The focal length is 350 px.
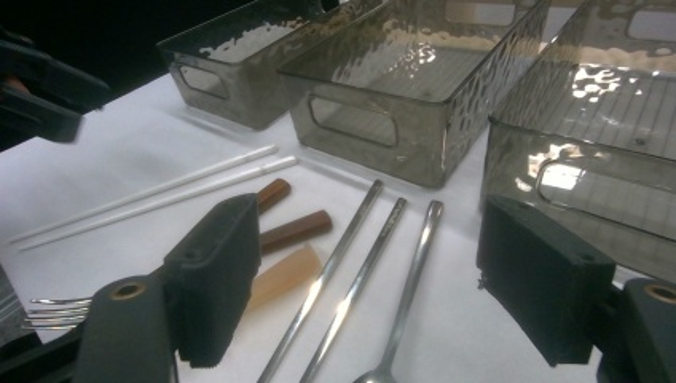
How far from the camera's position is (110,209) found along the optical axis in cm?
31.5

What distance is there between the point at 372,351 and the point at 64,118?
0.797 feet

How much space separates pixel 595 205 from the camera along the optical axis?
0.729 feet

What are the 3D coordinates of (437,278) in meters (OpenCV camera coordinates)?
(0.062, 0.053, 0.214)

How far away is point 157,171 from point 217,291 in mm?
322

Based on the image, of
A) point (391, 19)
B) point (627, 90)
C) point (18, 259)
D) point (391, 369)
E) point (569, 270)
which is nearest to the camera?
point (569, 270)

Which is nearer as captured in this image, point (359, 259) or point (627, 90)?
point (359, 259)

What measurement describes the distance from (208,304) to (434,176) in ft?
0.71

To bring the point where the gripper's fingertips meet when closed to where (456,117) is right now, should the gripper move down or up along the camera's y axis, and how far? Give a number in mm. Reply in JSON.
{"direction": "up", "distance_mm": 58}

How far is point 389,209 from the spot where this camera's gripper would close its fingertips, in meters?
0.15

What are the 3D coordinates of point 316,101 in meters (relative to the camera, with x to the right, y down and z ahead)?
(-0.017, -0.074, 0.285)

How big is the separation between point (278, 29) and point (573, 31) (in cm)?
38.5

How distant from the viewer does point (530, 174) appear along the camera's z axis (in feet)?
0.65

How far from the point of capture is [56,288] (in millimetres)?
255

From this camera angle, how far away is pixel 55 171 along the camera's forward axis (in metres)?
0.38

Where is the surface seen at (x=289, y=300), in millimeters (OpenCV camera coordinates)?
(-30, 69, 219)

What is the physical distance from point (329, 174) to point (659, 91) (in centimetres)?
31.5

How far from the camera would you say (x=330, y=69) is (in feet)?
1.14

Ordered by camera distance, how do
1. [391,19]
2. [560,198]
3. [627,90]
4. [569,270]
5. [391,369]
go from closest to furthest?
[569,270]
[391,369]
[560,198]
[627,90]
[391,19]

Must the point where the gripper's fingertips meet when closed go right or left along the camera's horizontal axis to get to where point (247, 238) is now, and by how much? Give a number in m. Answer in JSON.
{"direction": "left", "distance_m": 0.032}

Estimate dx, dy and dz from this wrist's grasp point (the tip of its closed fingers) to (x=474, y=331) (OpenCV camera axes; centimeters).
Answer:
(6.5, 6.9, 7.5)

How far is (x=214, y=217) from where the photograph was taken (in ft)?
0.28

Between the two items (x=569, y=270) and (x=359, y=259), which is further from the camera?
(x=359, y=259)

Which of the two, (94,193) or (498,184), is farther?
(94,193)

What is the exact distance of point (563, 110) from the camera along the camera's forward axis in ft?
1.05

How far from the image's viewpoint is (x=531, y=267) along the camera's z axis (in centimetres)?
7.6

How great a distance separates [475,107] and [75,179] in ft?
1.30
